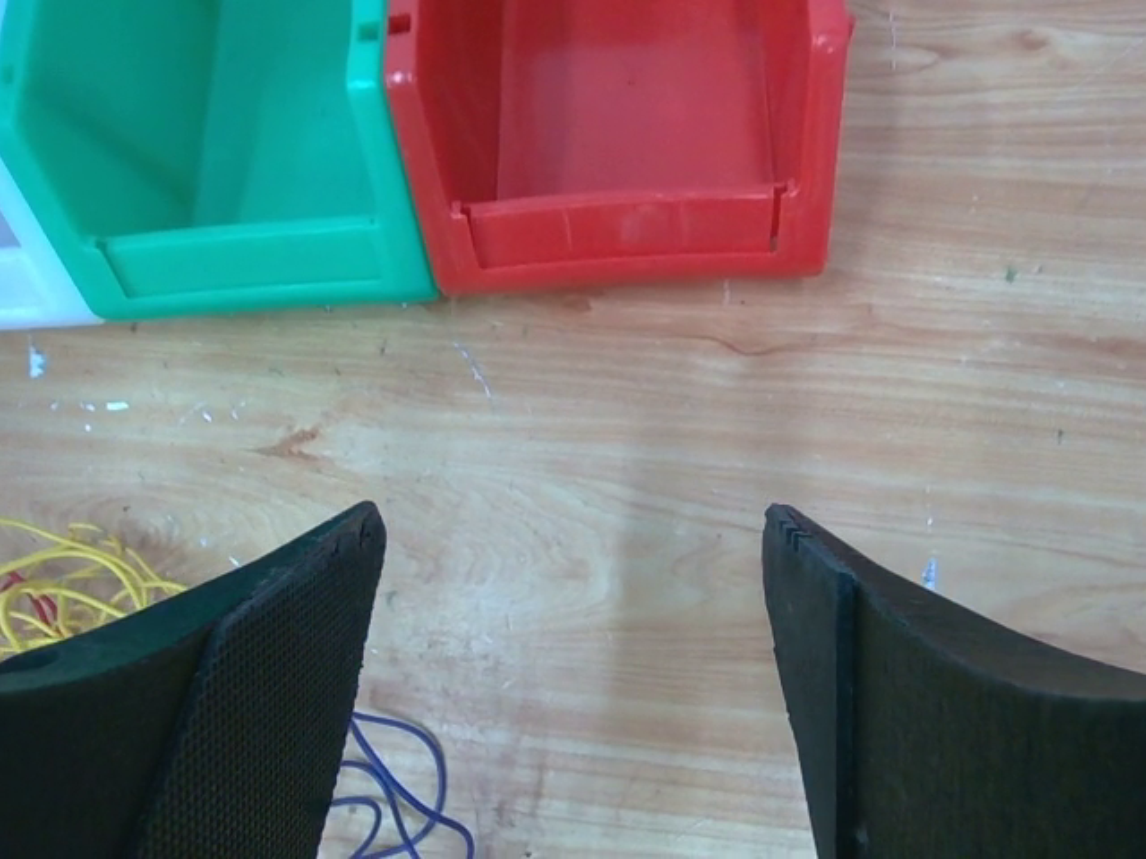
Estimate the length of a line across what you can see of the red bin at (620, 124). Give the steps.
Real size ≈ 12.0 cm
Edge pixels: (400, 147), (837, 147)
Size in pixels = 837 - 400 = 437 px
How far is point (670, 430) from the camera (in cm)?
25.3
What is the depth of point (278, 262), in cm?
24.4
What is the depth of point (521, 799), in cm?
23.4
